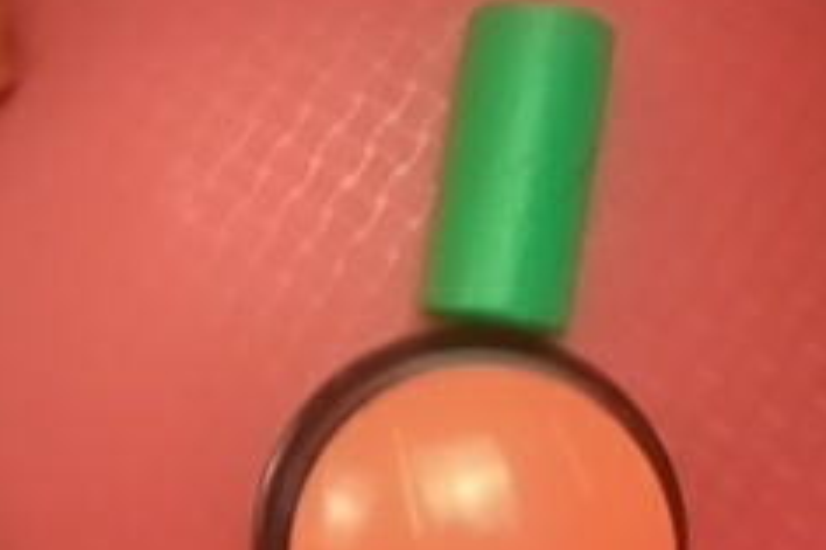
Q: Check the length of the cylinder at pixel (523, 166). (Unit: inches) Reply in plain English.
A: Estimated 2.5 in.
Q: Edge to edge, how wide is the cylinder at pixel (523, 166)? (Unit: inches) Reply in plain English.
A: Something like 1.2 in.
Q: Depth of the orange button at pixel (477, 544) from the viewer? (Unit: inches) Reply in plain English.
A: The depth is 8.4 in.
